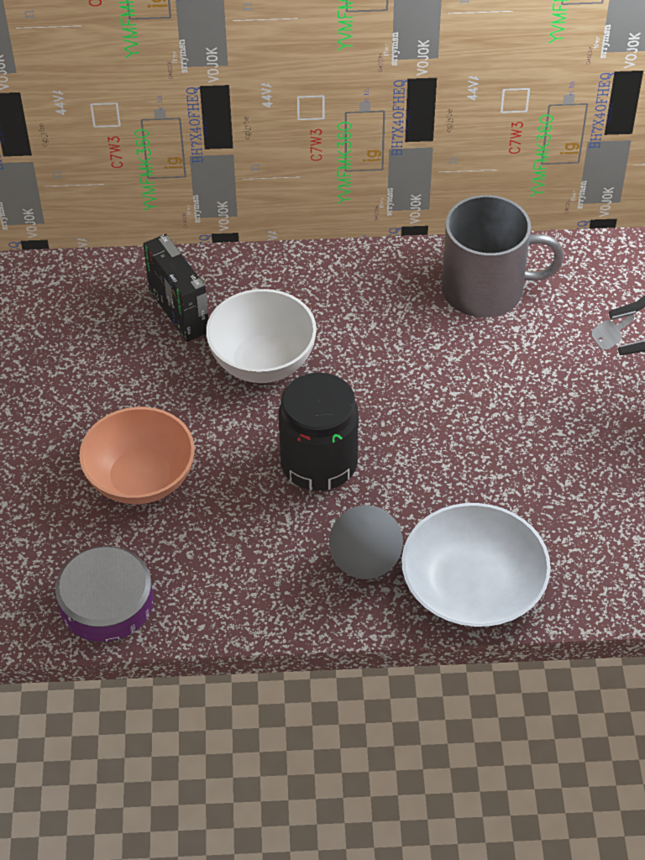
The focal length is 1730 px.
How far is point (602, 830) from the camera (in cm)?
237.5
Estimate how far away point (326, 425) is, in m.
1.57
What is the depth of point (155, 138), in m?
2.02
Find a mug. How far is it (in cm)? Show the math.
Position in the image: (490, 273)
Edges: (446, 298), (528, 216)
Apparent size = sqrt((528 - 446)**2 + (298 - 216)**2) = 116 px
True size ~ 12.0 cm
Distance = focal length * true size / apparent size = 1730 * 12.0 / 116 = 179.0 cm
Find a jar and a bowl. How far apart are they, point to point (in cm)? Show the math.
Jar: at (318, 431), depth ~ 156.7 cm
Bowl: at (475, 564), depth ~ 158.3 cm
Difference across the image ~ 18.9 cm
Depth difference = 158.3 - 156.7 = 1.6 cm
Distance = sqrt(difference across the image**2 + depth difference**2) = sqrt(18.9**2 + 1.6**2) = 19.0 cm
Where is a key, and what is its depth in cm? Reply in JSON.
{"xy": [610, 332], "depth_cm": 161.5}
